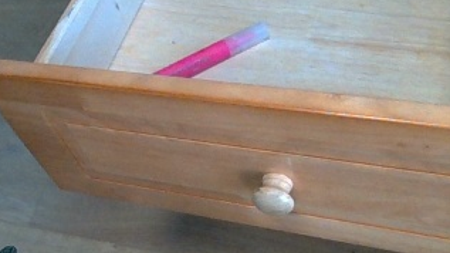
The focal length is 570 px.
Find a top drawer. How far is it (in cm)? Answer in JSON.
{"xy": [445, 43], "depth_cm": 42.0}
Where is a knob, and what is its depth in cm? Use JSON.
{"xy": [271, 199], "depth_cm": 32.6}
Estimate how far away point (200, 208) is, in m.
0.404
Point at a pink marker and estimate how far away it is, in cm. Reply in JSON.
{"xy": [202, 60], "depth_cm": 44.8}
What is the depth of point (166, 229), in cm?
71.3
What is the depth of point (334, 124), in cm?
28.0
